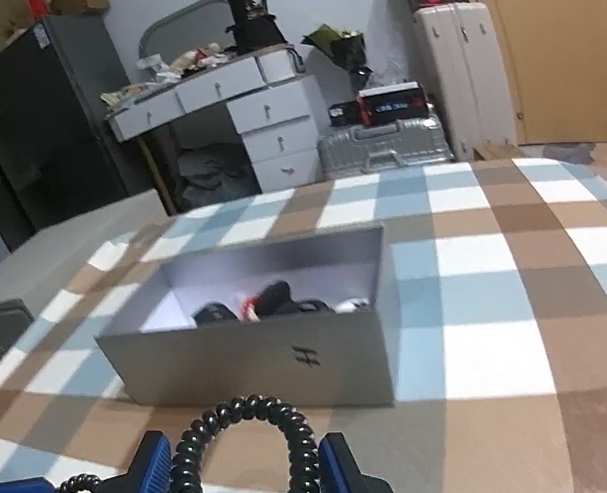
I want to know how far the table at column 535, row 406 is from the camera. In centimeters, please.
roughly 17.7cm

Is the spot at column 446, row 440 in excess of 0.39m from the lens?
no

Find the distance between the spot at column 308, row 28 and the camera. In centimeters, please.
roughly 190.0cm

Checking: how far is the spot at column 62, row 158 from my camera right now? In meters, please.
roughly 1.956m

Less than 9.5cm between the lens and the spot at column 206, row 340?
no

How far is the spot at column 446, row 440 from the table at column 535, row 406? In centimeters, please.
roughly 5.3cm

